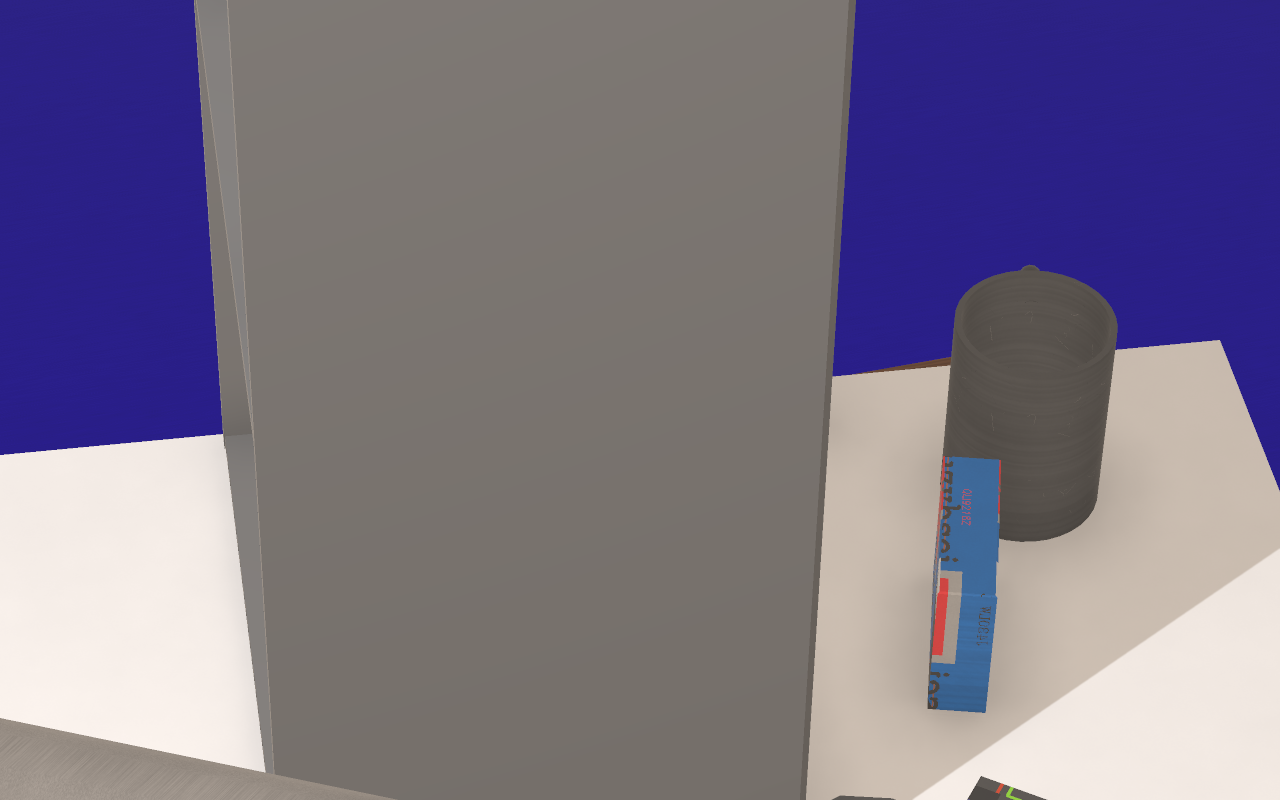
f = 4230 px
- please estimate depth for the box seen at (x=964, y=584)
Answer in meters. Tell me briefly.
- The box seen at (x=964, y=584) sits about 1.83 m away.
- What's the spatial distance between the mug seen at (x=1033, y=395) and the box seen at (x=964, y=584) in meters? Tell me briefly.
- Around 0.11 m, point to point.
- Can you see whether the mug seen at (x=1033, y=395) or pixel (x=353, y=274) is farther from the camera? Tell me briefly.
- Probably the mug seen at (x=1033, y=395).
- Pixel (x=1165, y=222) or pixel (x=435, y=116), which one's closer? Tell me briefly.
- The nearer one is pixel (x=435, y=116).
